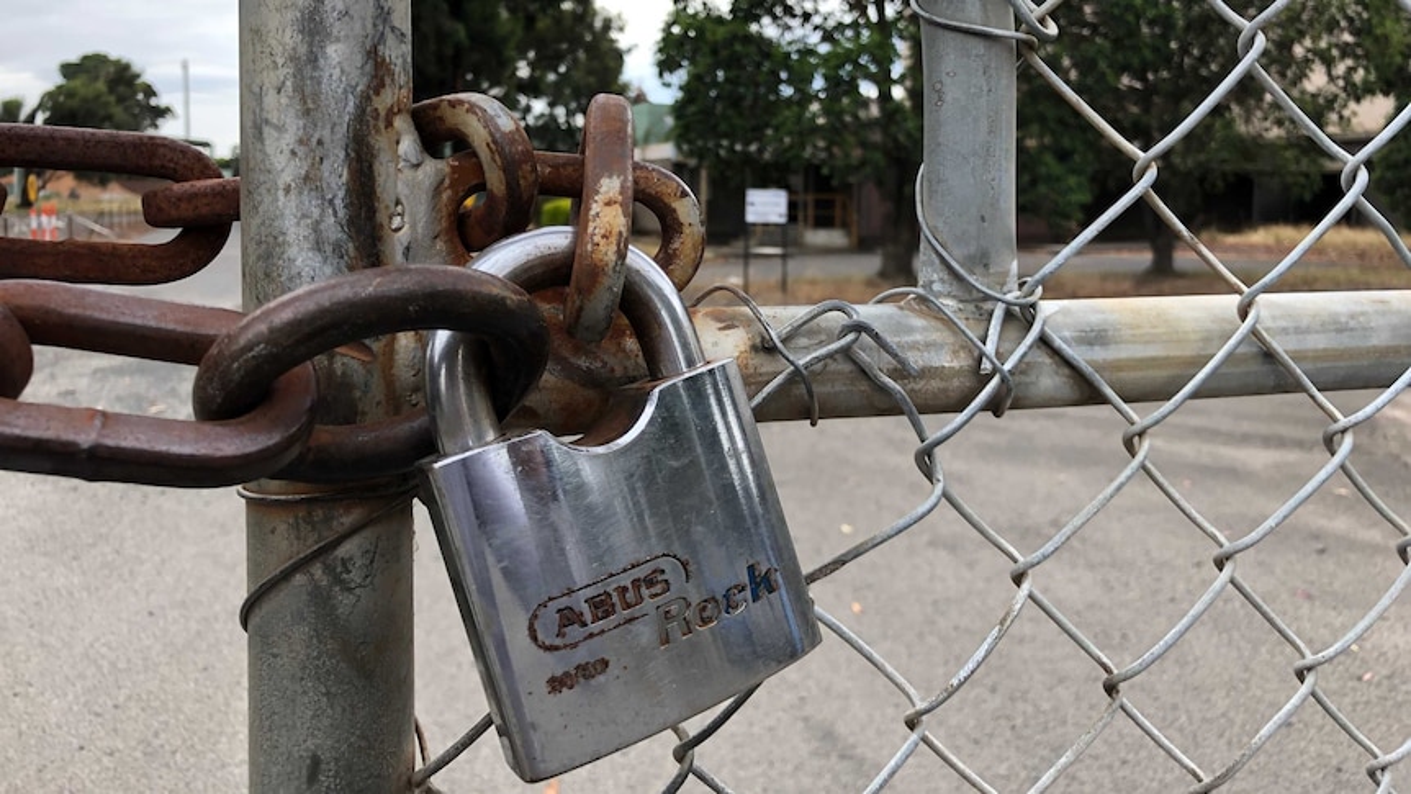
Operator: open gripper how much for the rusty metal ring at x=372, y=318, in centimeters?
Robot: About 2.9 cm
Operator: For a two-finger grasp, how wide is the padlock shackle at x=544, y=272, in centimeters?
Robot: About 4.2 cm
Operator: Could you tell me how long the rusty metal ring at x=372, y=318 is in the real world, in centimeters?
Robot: About 5.2 cm
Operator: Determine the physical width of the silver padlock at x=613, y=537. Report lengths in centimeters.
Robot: About 5.3 cm
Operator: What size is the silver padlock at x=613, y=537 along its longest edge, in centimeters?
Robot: About 8.1 cm
